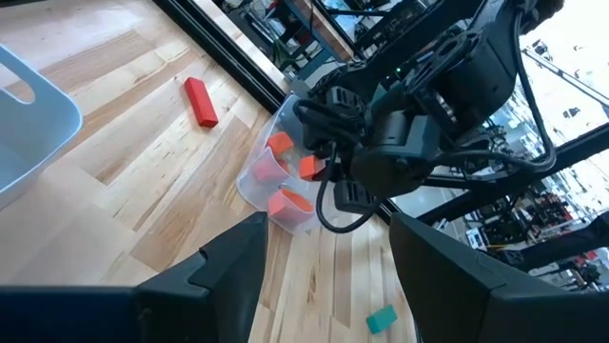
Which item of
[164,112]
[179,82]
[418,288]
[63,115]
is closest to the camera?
[418,288]

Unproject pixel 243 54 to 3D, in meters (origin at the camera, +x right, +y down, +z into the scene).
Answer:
(-0.121, -0.228, 0.587)

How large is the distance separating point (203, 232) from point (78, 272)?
0.121 metres

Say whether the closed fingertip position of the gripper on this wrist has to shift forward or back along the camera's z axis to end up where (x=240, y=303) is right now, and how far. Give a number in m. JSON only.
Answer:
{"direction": "back", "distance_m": 0.037}

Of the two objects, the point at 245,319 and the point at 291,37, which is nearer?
the point at 245,319

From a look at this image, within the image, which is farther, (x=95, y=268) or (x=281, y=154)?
(x=281, y=154)

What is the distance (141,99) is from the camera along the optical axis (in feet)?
1.218

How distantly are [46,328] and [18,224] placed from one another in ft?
0.866

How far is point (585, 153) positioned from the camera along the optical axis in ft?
1.801

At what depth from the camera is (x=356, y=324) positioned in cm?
44.9

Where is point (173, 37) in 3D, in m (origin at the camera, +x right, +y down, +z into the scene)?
(-0.211, -0.217, 0.485)

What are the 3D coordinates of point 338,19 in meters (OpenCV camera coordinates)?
(0.162, -0.792, 1.569)

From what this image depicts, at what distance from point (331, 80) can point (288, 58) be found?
2.191 m

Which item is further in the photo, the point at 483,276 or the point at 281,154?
the point at 281,154

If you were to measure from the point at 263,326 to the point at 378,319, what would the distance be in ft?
0.720

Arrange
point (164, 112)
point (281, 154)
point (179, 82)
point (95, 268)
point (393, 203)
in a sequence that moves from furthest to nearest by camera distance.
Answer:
point (393, 203), point (281, 154), point (179, 82), point (164, 112), point (95, 268)

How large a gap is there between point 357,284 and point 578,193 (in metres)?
4.441

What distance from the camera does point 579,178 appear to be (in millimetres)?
3658

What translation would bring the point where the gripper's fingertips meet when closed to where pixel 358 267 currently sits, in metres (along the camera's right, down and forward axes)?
(0.079, 0.141, 0.422)

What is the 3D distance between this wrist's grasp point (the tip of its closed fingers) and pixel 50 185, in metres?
0.265

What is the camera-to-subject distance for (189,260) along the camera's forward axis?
6.9cm

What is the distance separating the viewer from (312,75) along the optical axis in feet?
5.043

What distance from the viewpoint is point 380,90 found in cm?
54.7

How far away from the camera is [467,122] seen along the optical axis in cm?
30.7

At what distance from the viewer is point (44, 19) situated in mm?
329

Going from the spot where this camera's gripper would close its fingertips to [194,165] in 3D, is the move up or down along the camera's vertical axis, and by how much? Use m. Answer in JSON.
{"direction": "up", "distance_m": 0.030}

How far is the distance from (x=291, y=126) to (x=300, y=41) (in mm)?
2470
